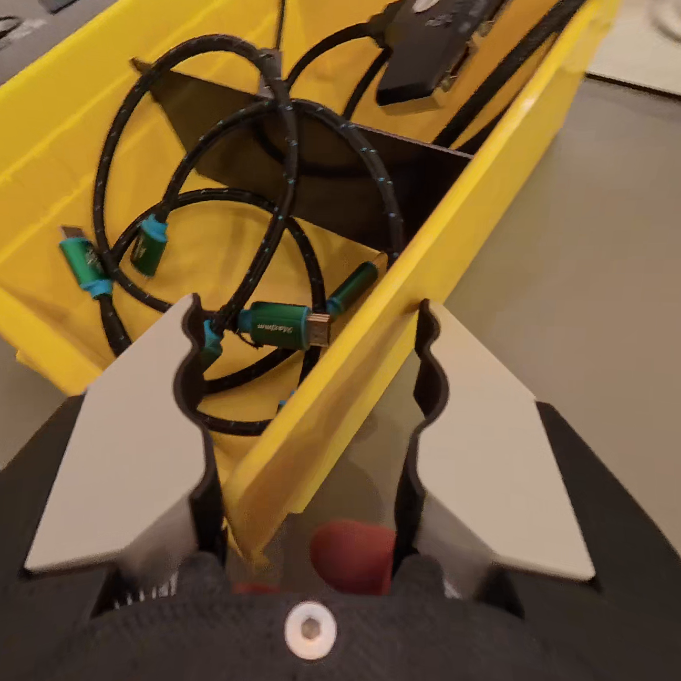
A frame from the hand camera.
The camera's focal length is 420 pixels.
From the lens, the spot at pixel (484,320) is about 21 cm away.
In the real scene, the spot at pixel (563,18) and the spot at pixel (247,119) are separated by 12 cm, point to point.
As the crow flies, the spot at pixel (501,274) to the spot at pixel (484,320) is 3 cm.
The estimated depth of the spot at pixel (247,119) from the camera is 18 cm.
